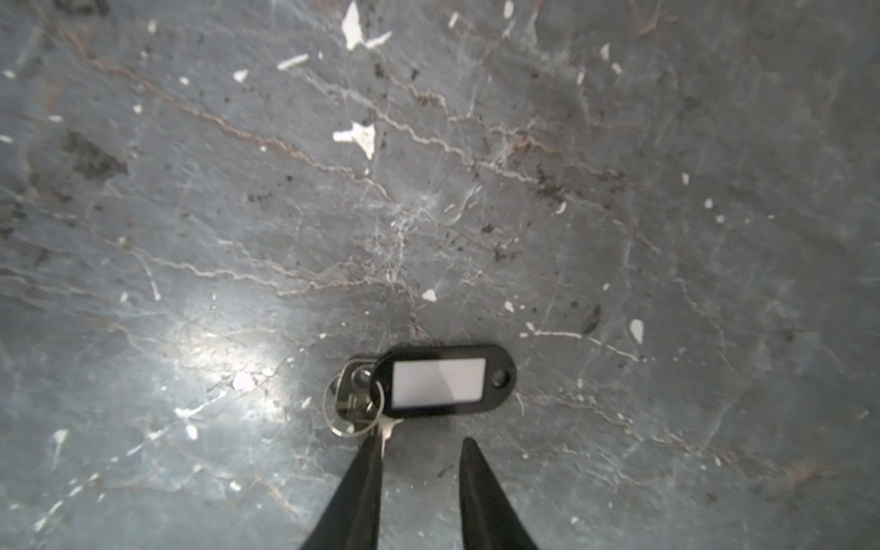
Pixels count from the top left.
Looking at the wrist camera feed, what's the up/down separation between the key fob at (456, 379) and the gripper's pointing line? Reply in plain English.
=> Seen from the wrist camera, the key fob at (456, 379) sits off the gripper axis vertically, at 1.5 centimetres up.
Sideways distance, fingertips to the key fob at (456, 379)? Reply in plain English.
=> Laterally, the key fob at (456, 379) lies away from the gripper tips by 1.0 centimetres right.
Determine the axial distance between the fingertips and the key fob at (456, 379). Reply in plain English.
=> The forward distance from the fingertips along the gripper's pointing direction to the key fob at (456, 379) is 1.3 centimetres.
